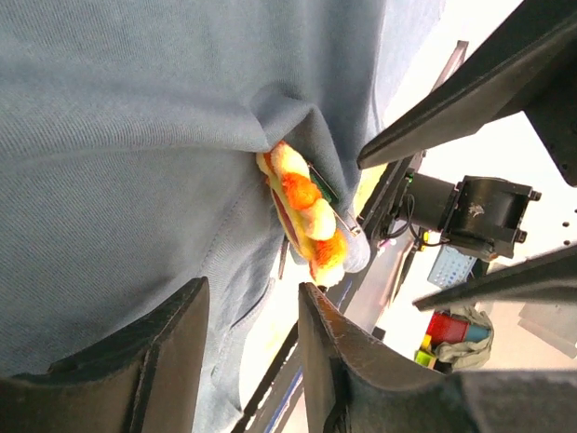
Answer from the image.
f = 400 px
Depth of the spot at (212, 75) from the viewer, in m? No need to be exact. 0.13
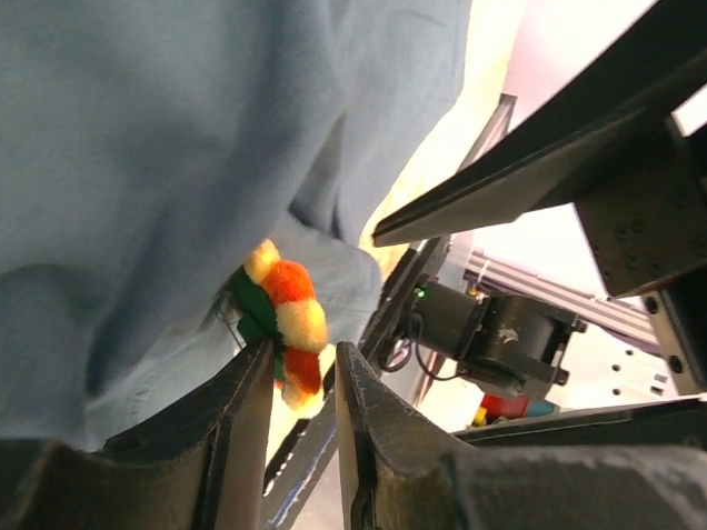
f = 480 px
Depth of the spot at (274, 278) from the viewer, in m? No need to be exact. 0.15
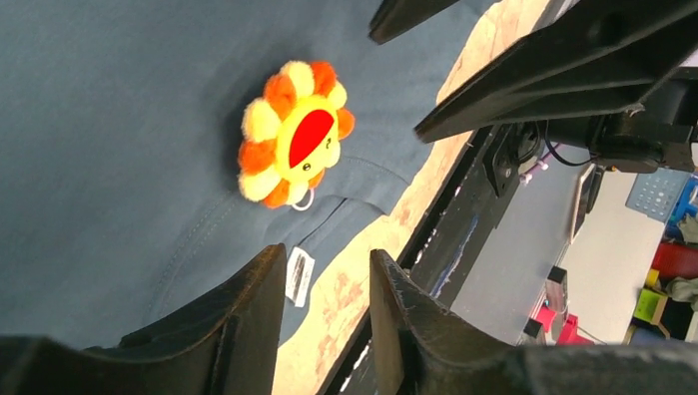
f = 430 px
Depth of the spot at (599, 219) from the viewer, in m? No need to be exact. 2.45
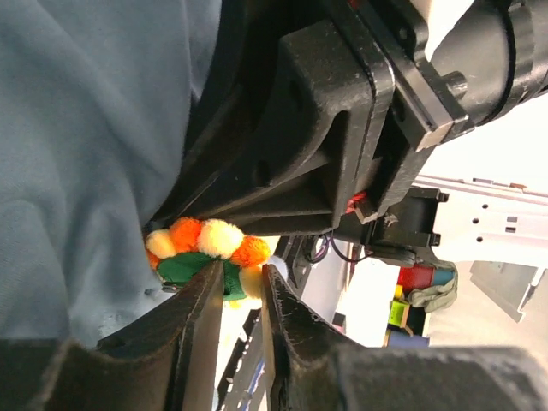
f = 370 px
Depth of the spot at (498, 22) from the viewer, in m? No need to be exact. 0.11
